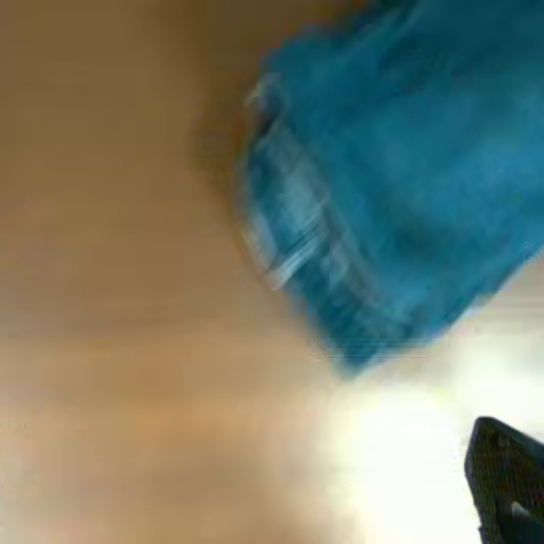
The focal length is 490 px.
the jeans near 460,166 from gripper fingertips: 0.241 metres.
